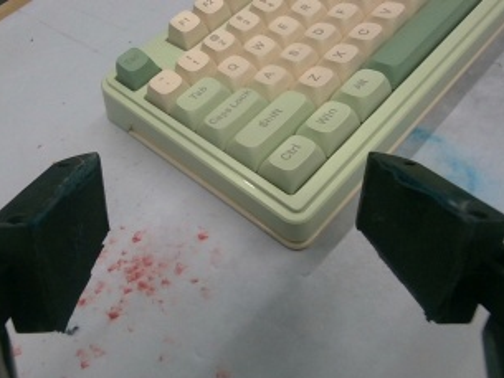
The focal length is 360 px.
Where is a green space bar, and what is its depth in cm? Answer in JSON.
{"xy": [395, 60], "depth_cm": 15.7}
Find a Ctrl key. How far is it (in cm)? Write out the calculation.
Position in the image: (136, 66)
Edge pixels: (120, 82), (146, 56)
Size in pixels = sqrt((146 - 120)**2 + (82 - 56)**2) = 37 px
Physical size ~ 1.9 cm
Distance from the camera = focal length * physical size / size in pixels = 360 * 1.9 / 37 = 18.5 cm
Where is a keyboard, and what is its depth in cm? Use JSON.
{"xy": [276, 86], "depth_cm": 16.4}
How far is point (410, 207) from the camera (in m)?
0.084
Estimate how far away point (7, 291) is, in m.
0.073
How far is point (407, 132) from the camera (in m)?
0.163
